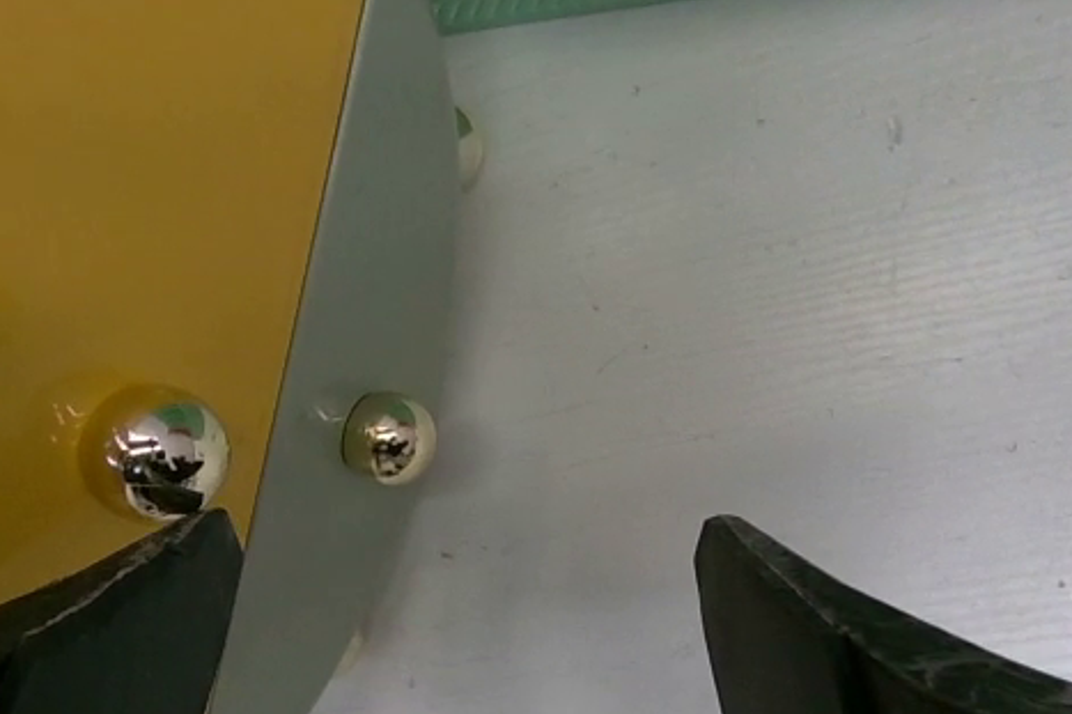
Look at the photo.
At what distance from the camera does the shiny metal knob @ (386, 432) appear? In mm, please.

The camera is 196 mm from the shiny metal knob @ (386, 432).

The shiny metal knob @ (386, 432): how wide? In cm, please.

2.1 cm or so.

